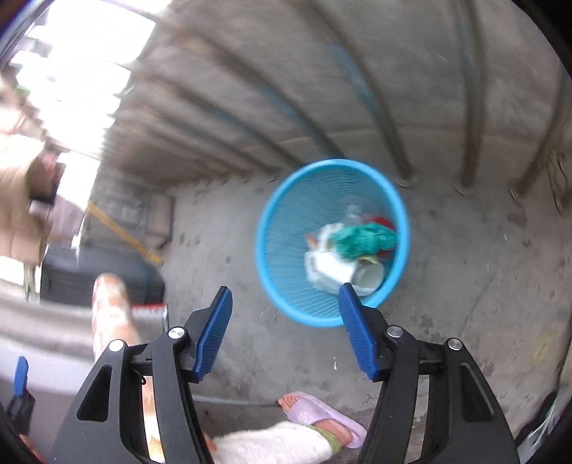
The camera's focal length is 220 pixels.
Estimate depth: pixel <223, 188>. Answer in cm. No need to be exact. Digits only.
91

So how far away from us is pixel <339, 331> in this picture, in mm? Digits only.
481

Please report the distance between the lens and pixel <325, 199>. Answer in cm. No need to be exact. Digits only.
41

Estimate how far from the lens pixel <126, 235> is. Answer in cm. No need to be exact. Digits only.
115

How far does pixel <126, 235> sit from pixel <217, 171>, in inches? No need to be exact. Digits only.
32

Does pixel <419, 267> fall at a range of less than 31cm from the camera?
no

